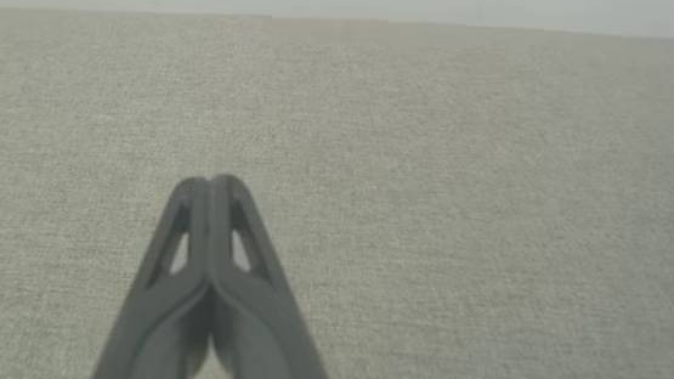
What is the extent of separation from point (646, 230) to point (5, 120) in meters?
0.323

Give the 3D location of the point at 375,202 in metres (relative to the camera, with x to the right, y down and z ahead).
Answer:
(0.018, 0.006, 0.282)

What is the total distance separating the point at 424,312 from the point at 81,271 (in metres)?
0.136

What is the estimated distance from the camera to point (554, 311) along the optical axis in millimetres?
248

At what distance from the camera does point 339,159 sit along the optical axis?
0.999ft

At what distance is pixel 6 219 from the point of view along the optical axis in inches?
9.56

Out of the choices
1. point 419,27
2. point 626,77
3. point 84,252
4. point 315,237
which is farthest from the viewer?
point 419,27

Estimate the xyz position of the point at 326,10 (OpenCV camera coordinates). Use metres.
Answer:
(-0.011, -0.203, 0.666)

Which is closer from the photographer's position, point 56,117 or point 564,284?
point 564,284

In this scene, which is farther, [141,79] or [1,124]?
[141,79]

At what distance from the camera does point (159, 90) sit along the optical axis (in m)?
0.342

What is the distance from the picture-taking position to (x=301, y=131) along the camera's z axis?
0.321 meters

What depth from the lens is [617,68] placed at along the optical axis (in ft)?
1.409

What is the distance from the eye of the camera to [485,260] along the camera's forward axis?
0.860ft

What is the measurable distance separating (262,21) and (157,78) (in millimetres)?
142

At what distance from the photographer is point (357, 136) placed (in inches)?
12.70

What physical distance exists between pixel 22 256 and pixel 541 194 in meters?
0.237

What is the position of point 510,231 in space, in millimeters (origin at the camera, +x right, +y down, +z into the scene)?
(75, 18, 278)

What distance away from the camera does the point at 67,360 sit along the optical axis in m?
0.199

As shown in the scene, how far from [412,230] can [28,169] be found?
0.606 feet

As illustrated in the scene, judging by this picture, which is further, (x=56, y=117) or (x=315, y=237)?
(x=56, y=117)

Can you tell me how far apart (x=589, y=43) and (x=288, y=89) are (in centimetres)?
25.3

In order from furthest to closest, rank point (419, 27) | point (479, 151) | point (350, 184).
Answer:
point (419, 27)
point (479, 151)
point (350, 184)
